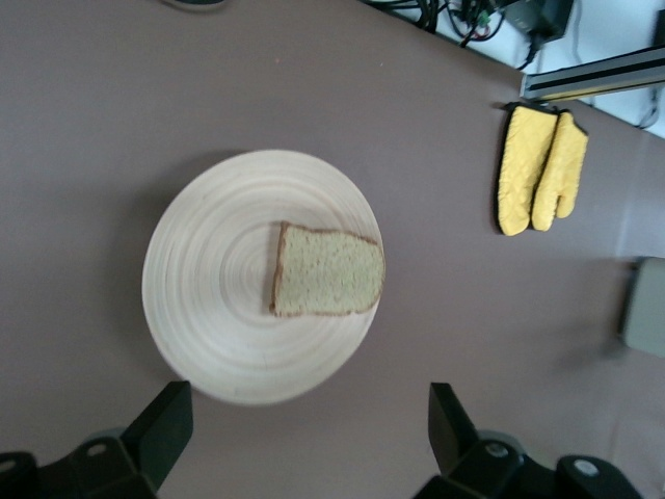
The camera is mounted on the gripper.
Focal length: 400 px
pixel (x=458, y=390) vs the plate near (x=209, y=313) closest = The plate near (x=209, y=313).
distance the plate near (x=209, y=313) to pixel (x=433, y=430) = 14.3 in.
range offset pixel (x=635, y=167) behind pixel (x=388, y=102) = 16.4 in.
pixel (x=433, y=430) vs pixel (x=341, y=255) nearer camera = Pixel (x=433, y=430).
camera depth of pixel (x=307, y=337) = 20.8 in.
